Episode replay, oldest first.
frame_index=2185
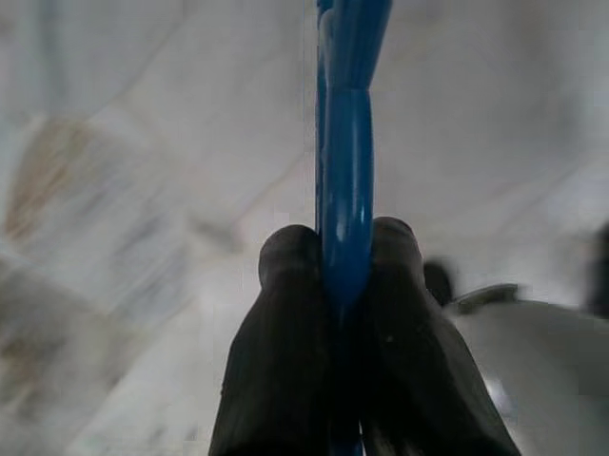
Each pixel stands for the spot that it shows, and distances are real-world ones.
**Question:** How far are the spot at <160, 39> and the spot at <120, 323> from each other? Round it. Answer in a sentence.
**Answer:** The spot at <120, 323> lies at a distance from the spot at <160, 39> of about 54cm.

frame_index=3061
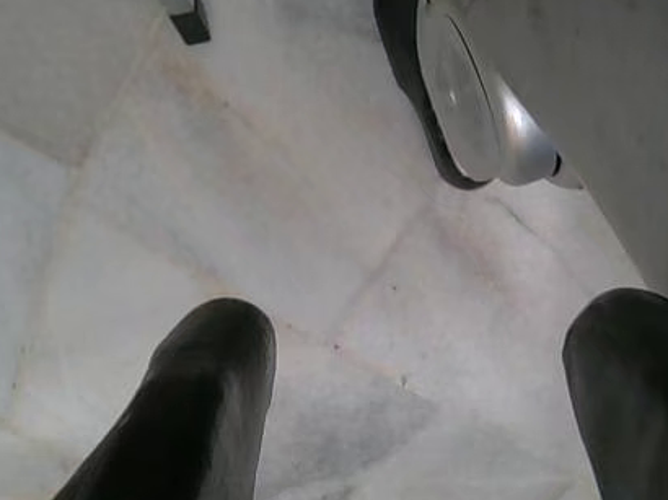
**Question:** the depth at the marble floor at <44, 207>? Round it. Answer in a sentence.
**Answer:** The camera is separated from the marble floor at <44, 207> by 59cm.

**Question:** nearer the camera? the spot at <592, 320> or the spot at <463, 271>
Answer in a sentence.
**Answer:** For the spot at <592, 320> versus the spot at <463, 271>, closer to the camera is the spot at <592, 320>.

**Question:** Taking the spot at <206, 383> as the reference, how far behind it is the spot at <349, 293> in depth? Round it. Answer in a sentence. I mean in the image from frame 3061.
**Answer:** The spot at <349, 293> is farther from the camera than the spot at <206, 383> by 51cm.

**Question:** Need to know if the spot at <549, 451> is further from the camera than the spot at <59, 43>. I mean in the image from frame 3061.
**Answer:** Yes

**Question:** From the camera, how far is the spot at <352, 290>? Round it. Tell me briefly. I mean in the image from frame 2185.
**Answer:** The spot at <352, 290> is at a depth of 7cm.

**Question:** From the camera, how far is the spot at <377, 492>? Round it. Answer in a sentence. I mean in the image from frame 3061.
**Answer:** The estimated depth of the spot at <377, 492> from the camera is 66cm.

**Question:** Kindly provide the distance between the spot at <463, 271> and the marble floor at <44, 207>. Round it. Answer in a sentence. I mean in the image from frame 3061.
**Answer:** The spot at <463, 271> and the marble floor at <44, 207> sit about 37cm from each other.

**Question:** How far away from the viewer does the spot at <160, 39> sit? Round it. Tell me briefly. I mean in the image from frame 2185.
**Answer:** The spot at <160, 39> sits 65cm from the camera.

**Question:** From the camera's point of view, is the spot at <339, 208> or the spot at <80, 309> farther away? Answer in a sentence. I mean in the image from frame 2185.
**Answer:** Of the spot at <80, 309> and the spot at <339, 208>, the camera is farther from the spot at <80, 309>.

